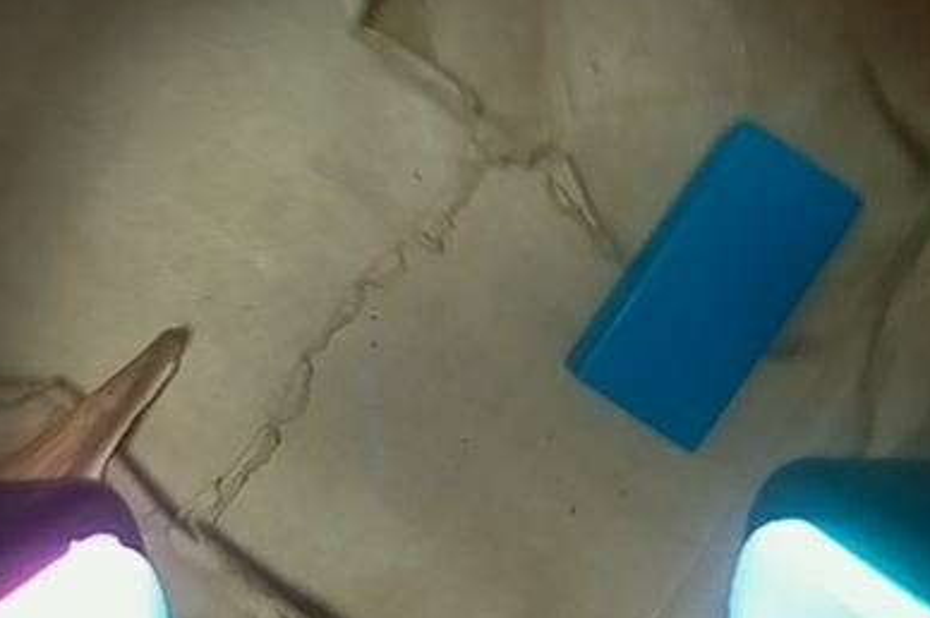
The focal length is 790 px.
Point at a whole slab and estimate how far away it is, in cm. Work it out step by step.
Location: (717, 283)
Endpoints: (628, 412), (803, 157)
Apparent size = sqrt((803 - 628)^2 + (412 - 157)^2) = 309 px
True size ≈ 6.0 cm
Distance = focal length * true size / apparent size = 790 * 6.0 / 309 = 15.3 cm
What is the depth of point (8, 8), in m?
0.15
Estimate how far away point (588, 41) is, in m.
0.17
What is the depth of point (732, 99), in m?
0.17
